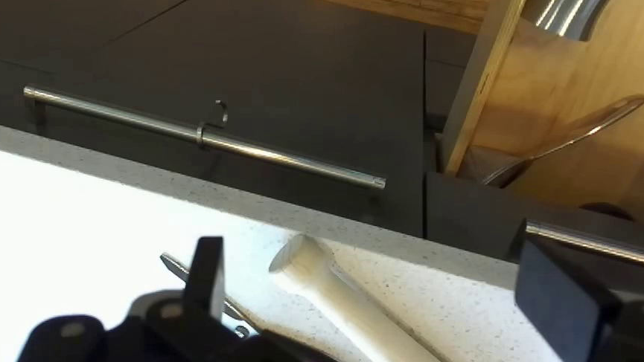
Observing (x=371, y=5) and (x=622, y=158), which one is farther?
(x=371, y=5)

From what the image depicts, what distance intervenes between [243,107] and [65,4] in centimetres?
39.1

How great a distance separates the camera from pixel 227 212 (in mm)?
402

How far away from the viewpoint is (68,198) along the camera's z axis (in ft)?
1.366

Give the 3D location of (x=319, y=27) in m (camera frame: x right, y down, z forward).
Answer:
(-0.007, -0.263, 0.946)

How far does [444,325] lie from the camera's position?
1.401ft

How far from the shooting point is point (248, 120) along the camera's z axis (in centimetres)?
57.2

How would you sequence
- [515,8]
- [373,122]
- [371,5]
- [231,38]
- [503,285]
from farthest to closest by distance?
[371,5], [231,38], [373,122], [515,8], [503,285]

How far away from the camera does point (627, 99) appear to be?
2.088 ft

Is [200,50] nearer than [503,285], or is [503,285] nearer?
[503,285]

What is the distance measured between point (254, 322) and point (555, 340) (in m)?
0.339

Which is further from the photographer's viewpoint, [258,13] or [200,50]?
[258,13]

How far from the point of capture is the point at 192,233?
415 millimetres

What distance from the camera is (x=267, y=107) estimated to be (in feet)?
2.002

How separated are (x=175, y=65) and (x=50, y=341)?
60.4cm

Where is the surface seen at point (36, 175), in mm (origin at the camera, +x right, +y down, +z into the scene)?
(-224, -4, 410)

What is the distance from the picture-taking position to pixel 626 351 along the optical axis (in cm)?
10.0

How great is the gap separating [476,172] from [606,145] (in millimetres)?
160

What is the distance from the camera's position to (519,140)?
2.219ft

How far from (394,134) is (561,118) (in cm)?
19.6

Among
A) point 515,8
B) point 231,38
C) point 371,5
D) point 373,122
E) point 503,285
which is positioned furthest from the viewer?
point 371,5

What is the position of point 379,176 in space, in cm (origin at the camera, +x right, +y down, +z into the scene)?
(4.7, -0.4, 46.3)

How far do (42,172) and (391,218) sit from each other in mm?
283
